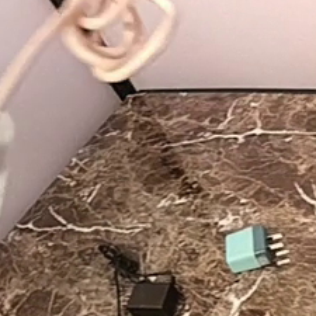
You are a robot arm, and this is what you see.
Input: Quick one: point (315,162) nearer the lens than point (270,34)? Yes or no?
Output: Yes.
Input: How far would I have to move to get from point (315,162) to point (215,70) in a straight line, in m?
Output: Approximately 0.312 m.
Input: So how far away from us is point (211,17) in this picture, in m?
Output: Approximately 0.742 m.
